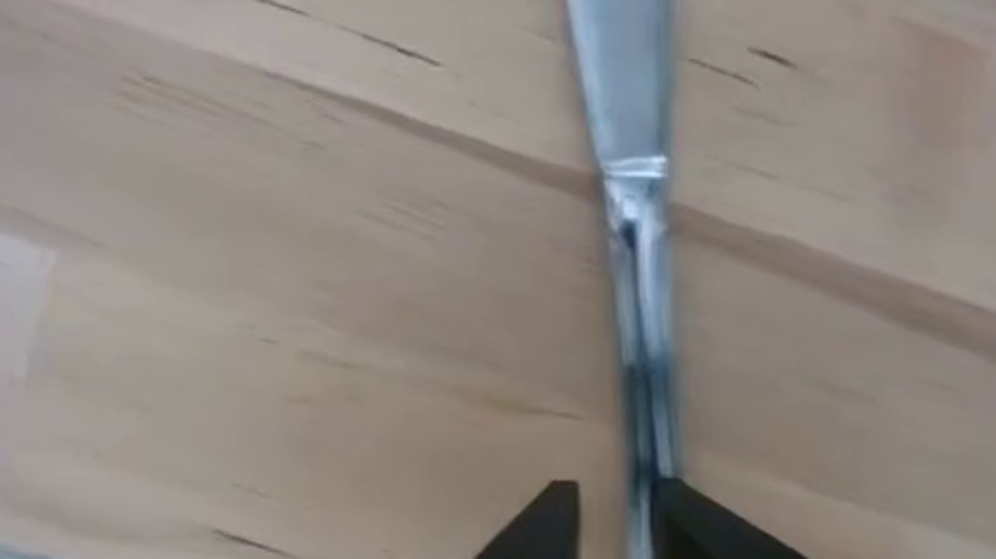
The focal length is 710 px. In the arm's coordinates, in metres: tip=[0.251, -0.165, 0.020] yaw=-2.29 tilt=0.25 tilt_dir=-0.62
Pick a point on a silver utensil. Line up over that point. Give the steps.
Silver utensil: at (636, 317)
Spot straight below the gripper: (597, 465)
Offset right in the picture ≈ 0.007 m
Offset up in the picture ≈ 0.029 m
Picture right, in the arm's axes = (cos(yaw), sin(yaw)) = (cos(-2.29), sin(-2.29)) = (-0.659, -0.752)
Picture up, in the arm's axes = (-sin(yaw), cos(yaw)) = (0.752, -0.659)
Move = offset right · picture right + offset up · picture up = 0.007 · (-0.659, -0.752) + 0.029 · (0.752, -0.659) = (0.017, -0.024) m
Goal = tip + move = (0.251, -0.165) + (0.017, -0.024) = (0.268, -0.189) m
Length of the move = √(0.017² + (-0.024)²) = 0.029 m
Already lined up (within 0.02 m)? 0.029 ≥ 0.02, so no
